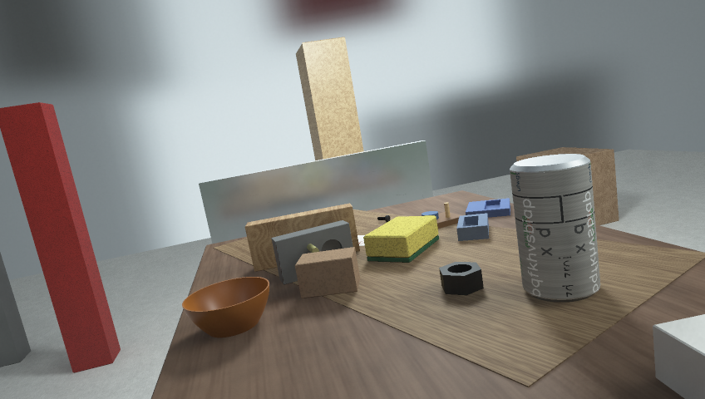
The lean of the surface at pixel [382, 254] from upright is 2 deg.
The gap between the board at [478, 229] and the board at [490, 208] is 0.050 m.
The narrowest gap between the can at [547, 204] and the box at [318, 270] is 0.172 m.
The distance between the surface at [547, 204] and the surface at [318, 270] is 0.247 m.
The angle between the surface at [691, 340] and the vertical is 89 deg.
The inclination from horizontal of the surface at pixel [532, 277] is 90 deg.
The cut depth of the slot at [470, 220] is 0.012 m.
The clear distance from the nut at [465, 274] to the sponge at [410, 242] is 0.092 m.
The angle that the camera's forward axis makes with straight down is 80 deg.
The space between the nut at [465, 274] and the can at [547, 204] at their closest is 0.037 m.
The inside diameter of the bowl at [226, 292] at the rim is 0.085 m.
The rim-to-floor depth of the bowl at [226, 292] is 0.031 m.
